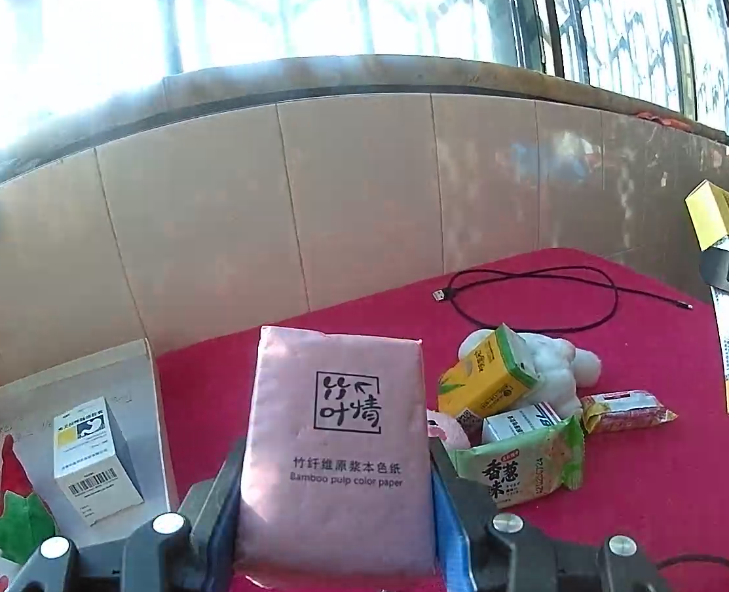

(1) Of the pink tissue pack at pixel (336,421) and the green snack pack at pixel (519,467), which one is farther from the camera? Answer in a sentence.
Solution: The green snack pack is further.
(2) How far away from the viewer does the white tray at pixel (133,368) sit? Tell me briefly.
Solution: Roughly 0.373 m.
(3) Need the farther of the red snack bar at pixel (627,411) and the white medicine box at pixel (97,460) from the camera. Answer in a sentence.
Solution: The more distant is the red snack bar.
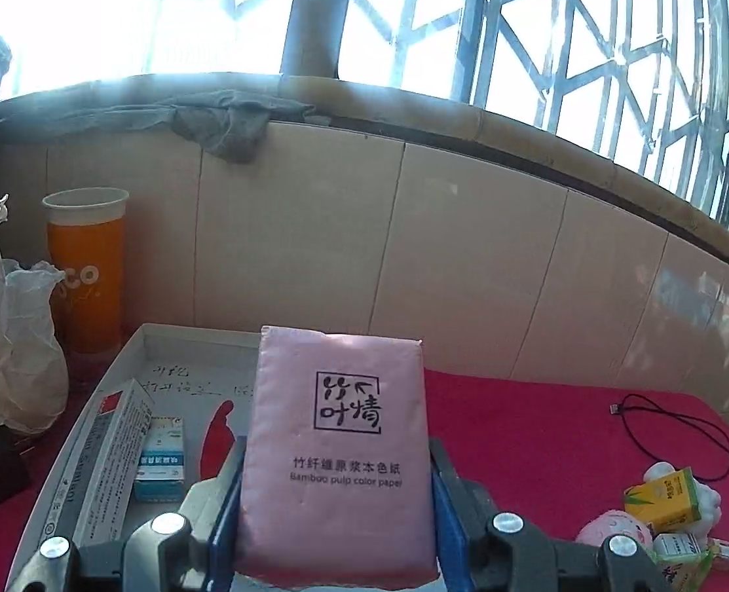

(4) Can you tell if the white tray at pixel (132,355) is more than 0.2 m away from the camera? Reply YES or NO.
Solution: YES
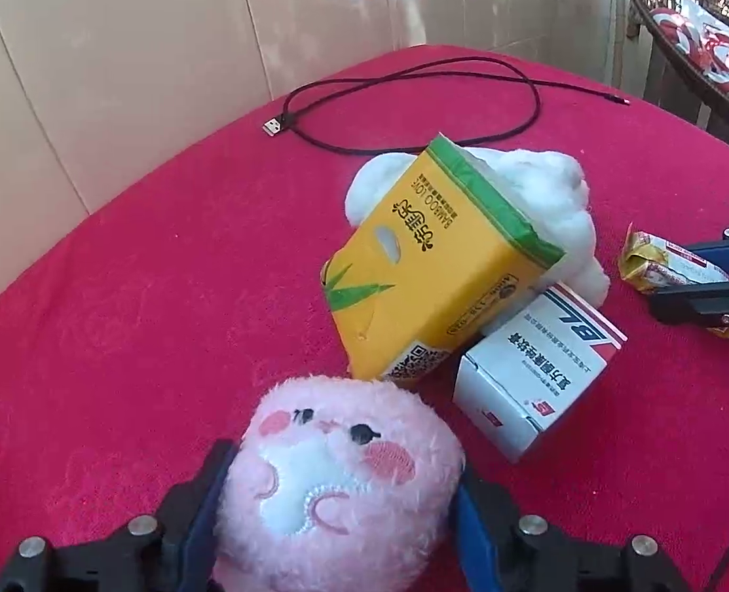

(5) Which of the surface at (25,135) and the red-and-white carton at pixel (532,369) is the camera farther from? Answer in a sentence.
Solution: The farther one is the surface at (25,135).
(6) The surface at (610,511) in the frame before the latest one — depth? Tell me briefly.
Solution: 0.252 m or so.
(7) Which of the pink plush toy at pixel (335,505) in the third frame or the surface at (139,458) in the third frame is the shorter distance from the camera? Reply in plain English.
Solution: Closer: the pink plush toy at pixel (335,505) in the third frame
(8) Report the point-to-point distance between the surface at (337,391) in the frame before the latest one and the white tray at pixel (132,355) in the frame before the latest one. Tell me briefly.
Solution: 0.313 m or so.
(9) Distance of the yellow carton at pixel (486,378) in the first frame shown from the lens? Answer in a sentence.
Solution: Its depth is about 0.252 m.
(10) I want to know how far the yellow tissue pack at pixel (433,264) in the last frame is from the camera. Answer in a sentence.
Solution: I'd estimate 0.112 m.
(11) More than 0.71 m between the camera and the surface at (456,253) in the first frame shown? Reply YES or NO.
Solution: NO
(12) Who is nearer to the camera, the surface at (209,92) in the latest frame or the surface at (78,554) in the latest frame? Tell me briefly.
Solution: Should be the surface at (78,554) in the latest frame.
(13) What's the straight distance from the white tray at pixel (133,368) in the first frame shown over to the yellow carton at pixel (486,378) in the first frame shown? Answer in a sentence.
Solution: It comes to 0.348 m.
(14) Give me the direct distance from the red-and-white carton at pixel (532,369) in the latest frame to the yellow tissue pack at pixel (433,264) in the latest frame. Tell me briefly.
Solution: roughly 0.041 m
